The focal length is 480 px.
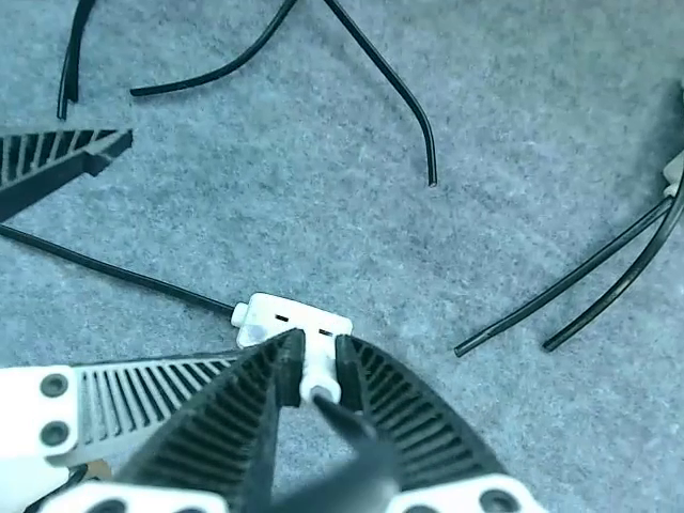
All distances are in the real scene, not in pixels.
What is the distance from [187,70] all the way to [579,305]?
24.5 cm

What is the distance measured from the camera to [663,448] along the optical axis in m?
0.232

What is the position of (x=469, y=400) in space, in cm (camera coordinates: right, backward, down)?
(5.7, -23.9, 7.1)

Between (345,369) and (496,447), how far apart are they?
6.04 inches

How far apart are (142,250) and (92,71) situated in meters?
0.109

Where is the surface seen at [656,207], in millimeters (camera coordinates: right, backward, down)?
(154, -246, -25)

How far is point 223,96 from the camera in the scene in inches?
10.52

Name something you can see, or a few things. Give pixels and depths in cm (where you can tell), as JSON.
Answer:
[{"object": "loose black cord", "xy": [401, 90]}, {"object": "white rectangular outlet socket", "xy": [286, 316], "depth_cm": 22.8}, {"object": "grey carpet", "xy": [534, 160], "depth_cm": 25.4}, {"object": "small white two-prong plug", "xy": [317, 381], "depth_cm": 11.6}]

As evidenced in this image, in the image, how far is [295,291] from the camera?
251 millimetres

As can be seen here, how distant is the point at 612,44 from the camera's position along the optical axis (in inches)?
10.27

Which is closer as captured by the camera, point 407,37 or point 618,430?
point 618,430

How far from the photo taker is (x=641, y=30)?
0.857ft

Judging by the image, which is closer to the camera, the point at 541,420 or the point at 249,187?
the point at 541,420

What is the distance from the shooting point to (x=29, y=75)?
10.83 inches

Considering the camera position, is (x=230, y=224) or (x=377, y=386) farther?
(x=230, y=224)

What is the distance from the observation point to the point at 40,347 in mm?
253

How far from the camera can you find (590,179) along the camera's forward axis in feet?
0.826

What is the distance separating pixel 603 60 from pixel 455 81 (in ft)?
0.261
